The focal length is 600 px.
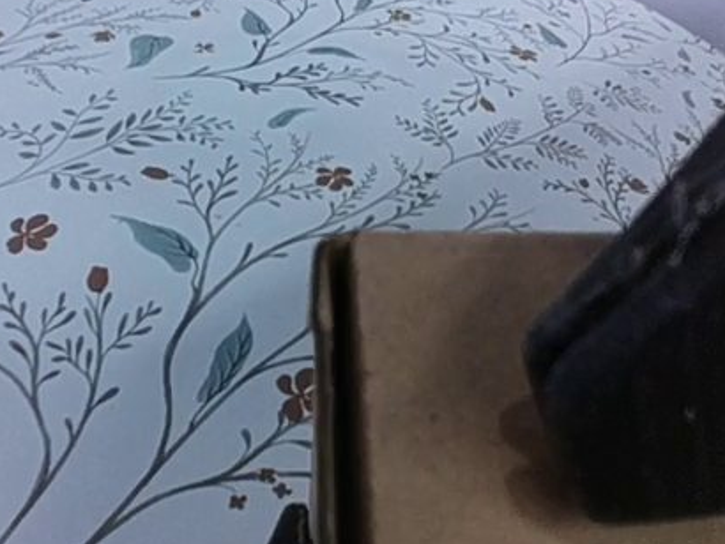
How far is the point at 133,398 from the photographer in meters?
0.14

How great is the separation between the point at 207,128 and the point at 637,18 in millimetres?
406

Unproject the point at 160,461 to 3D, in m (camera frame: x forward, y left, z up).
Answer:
(0.130, 0.046, -0.045)

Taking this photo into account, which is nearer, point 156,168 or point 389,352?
point 389,352

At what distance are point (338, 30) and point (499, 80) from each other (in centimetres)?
8.7

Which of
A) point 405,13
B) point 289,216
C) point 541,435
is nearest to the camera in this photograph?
point 541,435

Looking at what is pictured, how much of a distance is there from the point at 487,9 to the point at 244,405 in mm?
320

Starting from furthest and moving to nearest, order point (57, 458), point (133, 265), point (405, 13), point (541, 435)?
1. point (405, 13)
2. point (133, 265)
3. point (57, 458)
4. point (541, 435)

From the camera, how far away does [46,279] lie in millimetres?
154

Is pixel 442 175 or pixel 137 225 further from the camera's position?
pixel 442 175

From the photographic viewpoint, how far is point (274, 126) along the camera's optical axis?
22.4cm

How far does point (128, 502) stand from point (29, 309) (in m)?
0.06

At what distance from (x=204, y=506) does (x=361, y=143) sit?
0.15m

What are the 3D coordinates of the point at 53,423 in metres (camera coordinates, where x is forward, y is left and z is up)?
(0.128, 0.073, -0.037)

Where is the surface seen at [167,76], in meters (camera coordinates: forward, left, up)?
(0.234, 0.082, 0.081)

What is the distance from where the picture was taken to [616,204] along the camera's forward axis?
241 millimetres

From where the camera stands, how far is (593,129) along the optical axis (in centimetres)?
28.1

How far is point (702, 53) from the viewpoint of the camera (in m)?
0.43

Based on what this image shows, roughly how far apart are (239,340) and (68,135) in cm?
10.7

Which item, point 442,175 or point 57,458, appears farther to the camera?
point 442,175

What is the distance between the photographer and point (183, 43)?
0.26m

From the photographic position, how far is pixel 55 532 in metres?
0.11

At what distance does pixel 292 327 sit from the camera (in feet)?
0.54
